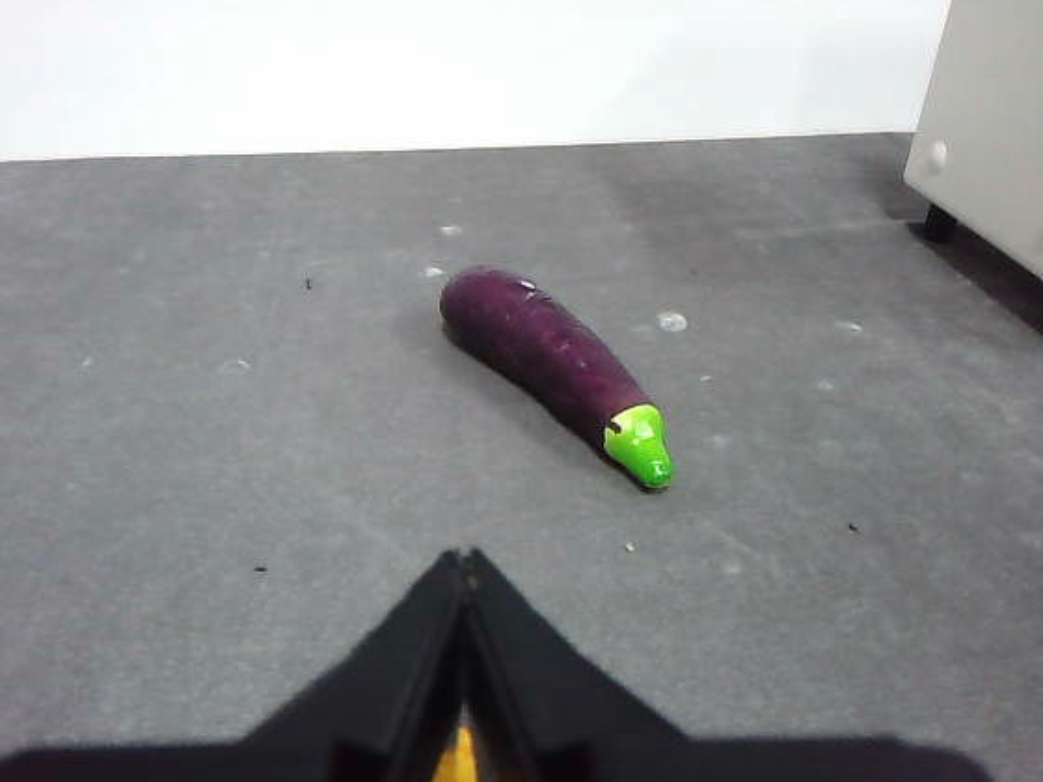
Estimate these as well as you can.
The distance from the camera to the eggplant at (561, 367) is 36.5 cm.
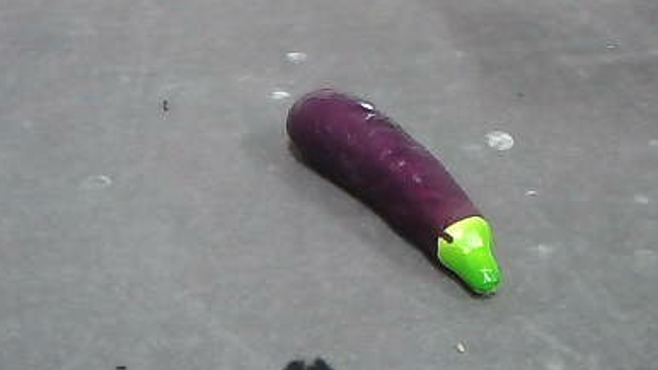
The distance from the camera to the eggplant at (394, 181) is 36.5 cm.
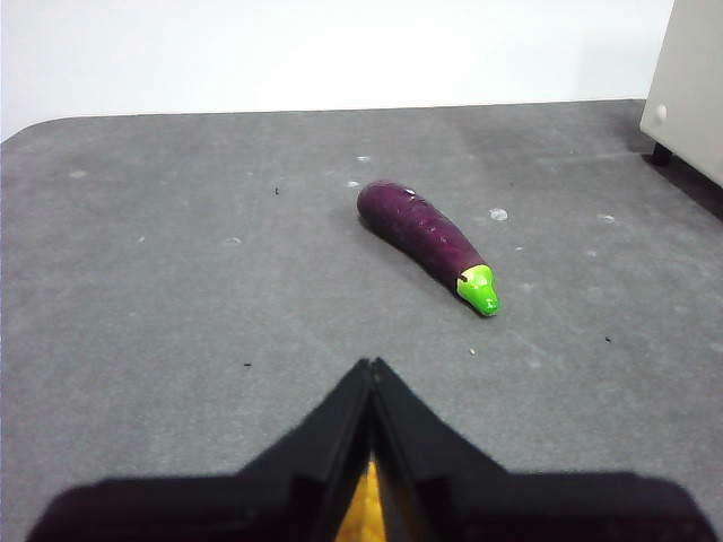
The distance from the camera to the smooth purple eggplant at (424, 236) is 36.8 cm.
